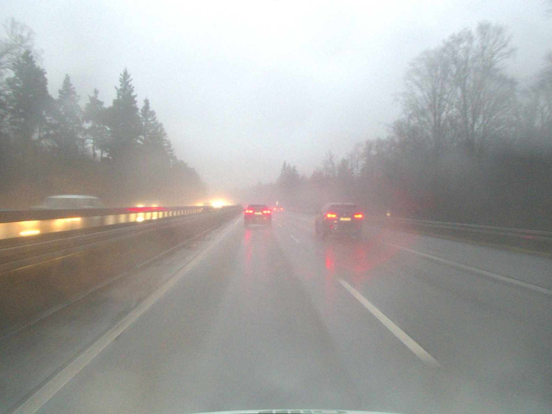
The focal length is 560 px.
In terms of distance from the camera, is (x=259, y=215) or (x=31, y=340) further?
(x=259, y=215)

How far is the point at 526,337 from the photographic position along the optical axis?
22.2 feet

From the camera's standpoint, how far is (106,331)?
655cm

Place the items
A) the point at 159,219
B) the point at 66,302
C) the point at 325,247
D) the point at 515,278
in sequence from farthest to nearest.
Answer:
the point at 325,247 → the point at 159,219 → the point at 515,278 → the point at 66,302

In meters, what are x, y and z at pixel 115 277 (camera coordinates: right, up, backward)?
(-3.10, -1.30, -10.78)

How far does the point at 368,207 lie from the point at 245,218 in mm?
13501

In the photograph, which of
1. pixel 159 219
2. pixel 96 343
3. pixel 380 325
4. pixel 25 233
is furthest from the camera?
pixel 159 219

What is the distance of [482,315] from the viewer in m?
7.87

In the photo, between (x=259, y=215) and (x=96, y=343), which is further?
(x=259, y=215)

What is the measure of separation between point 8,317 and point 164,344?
5.56ft

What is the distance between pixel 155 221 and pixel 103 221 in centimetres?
686

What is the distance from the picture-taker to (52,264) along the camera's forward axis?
10259 mm

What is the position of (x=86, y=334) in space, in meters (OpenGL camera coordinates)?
(-2.26, -1.44, -6.63)

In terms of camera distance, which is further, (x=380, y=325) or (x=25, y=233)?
(x=25, y=233)

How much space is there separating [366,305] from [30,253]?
5338 millimetres

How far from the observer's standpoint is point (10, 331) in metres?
5.87

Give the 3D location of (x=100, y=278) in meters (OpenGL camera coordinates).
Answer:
(-3.19, -1.24, -10.14)

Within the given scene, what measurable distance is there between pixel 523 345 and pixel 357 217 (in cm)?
1816

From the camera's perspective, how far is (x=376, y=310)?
8314mm

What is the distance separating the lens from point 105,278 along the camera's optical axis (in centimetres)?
1049

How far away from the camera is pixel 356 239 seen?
963 inches

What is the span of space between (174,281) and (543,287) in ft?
23.8

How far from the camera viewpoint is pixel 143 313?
7.86 m
